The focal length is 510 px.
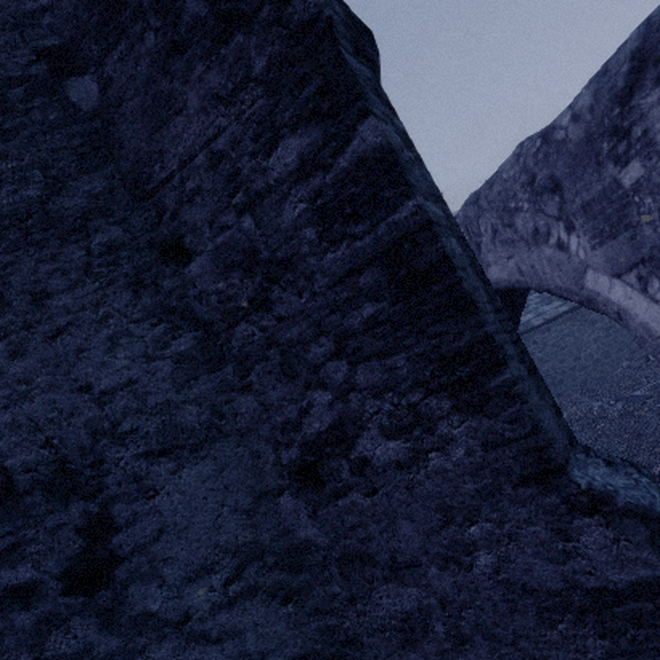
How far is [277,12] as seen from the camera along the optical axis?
2655 millimetres

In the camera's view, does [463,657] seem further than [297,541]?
No

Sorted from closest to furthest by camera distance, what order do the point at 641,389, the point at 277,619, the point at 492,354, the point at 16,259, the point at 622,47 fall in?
the point at 492,354, the point at 277,619, the point at 16,259, the point at 622,47, the point at 641,389

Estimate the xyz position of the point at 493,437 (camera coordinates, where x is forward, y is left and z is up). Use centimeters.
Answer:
(238, -76, -51)

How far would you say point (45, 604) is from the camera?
258 cm

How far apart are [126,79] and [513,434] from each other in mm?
2903

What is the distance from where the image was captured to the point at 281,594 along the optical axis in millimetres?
2779

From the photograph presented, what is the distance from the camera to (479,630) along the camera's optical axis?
242 cm

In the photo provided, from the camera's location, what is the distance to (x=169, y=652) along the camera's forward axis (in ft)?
8.60

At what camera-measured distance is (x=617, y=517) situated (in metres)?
2.16

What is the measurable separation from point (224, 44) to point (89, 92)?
105cm

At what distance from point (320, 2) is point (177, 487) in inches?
100

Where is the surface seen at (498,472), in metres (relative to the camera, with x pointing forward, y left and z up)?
(2.37, -0.79, -0.68)

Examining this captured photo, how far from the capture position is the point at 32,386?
112 inches

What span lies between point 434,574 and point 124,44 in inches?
134

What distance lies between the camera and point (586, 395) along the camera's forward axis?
15.9 metres

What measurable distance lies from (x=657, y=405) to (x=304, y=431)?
11.4 meters

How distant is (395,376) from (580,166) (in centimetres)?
343

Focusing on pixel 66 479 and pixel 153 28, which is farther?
pixel 153 28

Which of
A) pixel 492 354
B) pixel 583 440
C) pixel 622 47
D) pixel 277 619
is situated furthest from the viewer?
pixel 583 440

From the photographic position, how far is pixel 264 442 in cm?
291

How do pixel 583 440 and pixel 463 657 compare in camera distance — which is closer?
pixel 463 657

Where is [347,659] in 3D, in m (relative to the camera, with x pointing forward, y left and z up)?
(2.74, -0.10, -1.89)
